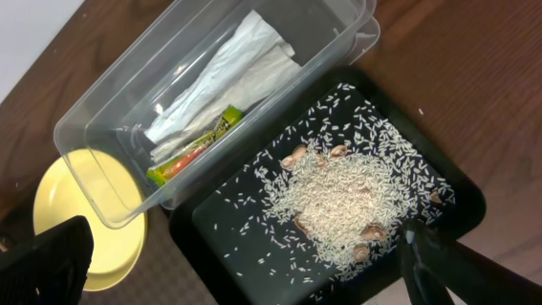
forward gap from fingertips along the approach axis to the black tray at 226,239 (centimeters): 21
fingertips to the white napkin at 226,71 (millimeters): 285
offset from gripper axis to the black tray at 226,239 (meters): 0.02 left; 0.20 down
